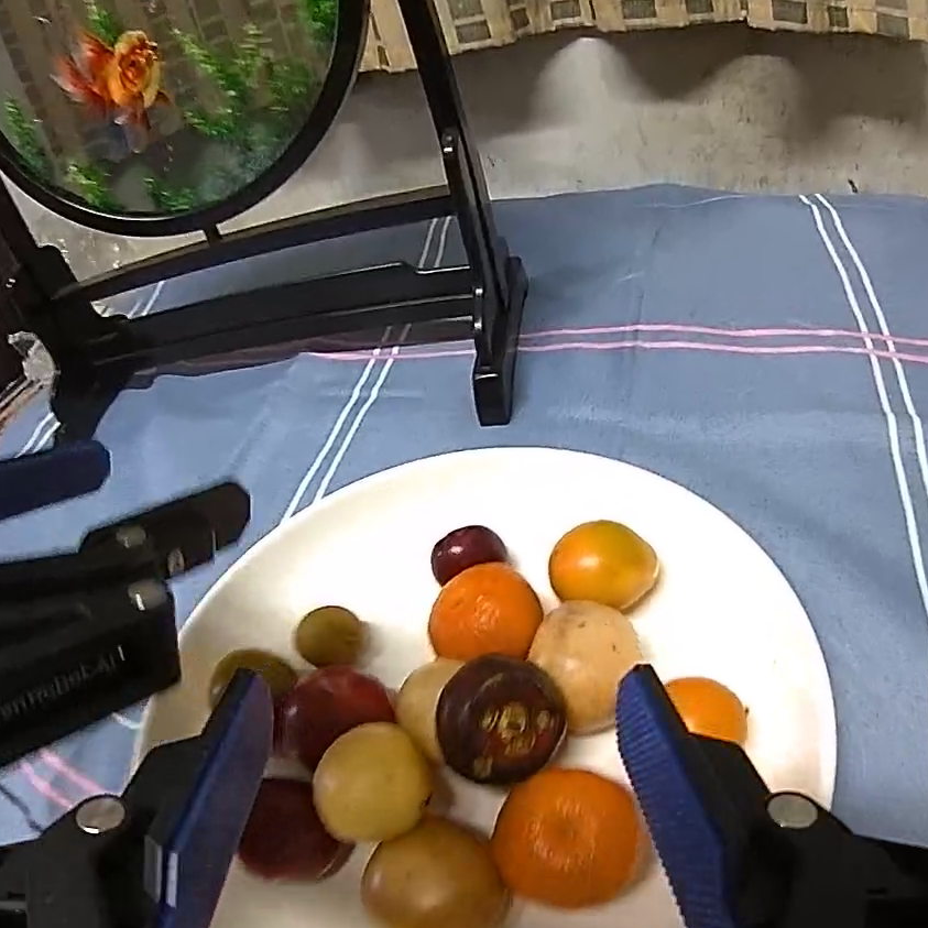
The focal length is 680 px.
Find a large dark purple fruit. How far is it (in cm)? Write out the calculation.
Pixel: (502, 714)
Endpoints: (437, 709), (564, 734)
Span in pixels = sqrt((564 - 437)^2 + (734 - 709)^2) = 129 px
Real span: about 4.0 cm
Distance from the camera = focal length * real span / span in pixels = 680 * 4.0 / 129 = 21.1 cm
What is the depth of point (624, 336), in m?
0.375
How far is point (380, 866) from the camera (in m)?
0.188
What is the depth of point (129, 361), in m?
0.488
